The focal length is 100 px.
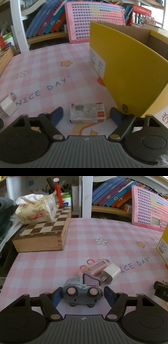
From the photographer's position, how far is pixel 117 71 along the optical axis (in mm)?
144

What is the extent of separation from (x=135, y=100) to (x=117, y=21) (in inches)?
18.79

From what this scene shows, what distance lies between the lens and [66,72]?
250 mm

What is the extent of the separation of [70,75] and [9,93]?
0.164 metres

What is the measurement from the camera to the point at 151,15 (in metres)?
0.485

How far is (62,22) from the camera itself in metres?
0.415

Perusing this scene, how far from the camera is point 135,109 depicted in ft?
0.345

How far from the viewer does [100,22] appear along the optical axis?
20.6 centimetres

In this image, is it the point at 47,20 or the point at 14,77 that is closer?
the point at 14,77

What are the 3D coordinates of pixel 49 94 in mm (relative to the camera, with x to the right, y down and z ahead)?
(-74, 22, 196)

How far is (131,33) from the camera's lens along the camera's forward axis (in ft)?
0.798

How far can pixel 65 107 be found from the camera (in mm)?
173

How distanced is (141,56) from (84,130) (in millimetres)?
132

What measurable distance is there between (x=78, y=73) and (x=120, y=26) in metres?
0.180

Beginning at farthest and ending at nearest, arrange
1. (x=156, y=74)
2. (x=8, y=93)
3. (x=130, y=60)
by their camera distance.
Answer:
1. (x=8, y=93)
2. (x=130, y=60)
3. (x=156, y=74)

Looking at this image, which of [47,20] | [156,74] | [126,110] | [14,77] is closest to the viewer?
[156,74]

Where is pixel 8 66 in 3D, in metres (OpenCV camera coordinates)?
(-0.301, -0.070, 0.295)

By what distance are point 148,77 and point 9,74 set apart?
1.197 feet

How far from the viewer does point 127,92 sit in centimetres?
12.8

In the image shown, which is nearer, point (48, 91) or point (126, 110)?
point (126, 110)

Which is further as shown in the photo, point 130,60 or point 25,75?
point 25,75

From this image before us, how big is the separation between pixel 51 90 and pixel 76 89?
5.6 cm

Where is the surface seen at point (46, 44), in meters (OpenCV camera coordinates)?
(-0.190, -0.202, 0.432)
